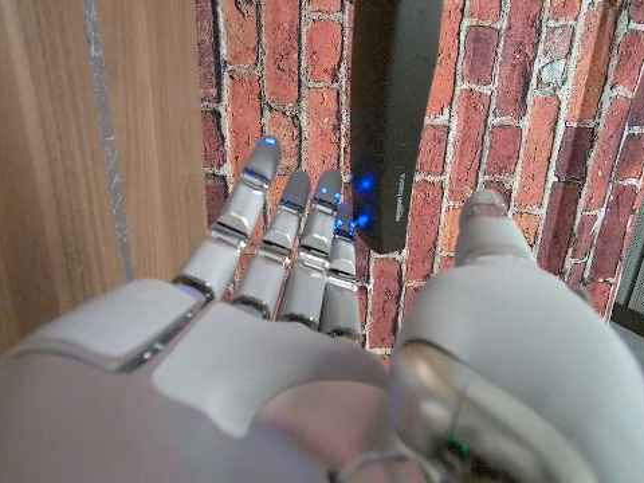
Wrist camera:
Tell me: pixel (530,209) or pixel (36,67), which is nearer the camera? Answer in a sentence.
Of pixel (530,209) and pixel (36,67), the shallower in depth is pixel (36,67).
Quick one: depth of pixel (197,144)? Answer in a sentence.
Measured from the camera, pixel (197,144) is 51.1 centimetres away.
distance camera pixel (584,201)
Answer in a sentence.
The camera is separated from pixel (584,201) by 57.7 centimetres.
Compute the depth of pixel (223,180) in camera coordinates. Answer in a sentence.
Relative to the camera, pixel (223,180) sits at a depth of 55.2 centimetres.
